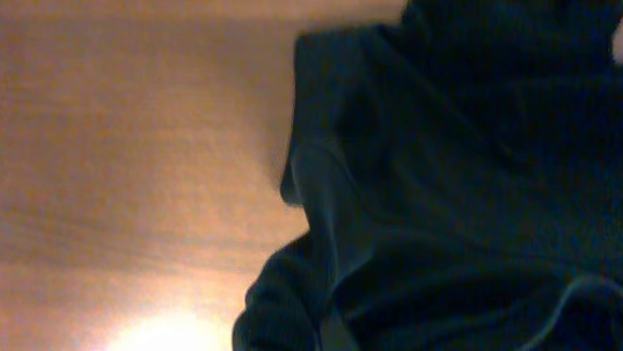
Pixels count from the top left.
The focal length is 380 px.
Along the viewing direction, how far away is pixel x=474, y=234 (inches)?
13.1
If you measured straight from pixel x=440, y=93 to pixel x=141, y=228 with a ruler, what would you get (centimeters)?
33.9
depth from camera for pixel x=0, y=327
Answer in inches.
16.5
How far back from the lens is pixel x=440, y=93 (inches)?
14.1
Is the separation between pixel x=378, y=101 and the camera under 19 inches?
Yes
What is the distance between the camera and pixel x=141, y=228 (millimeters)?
404
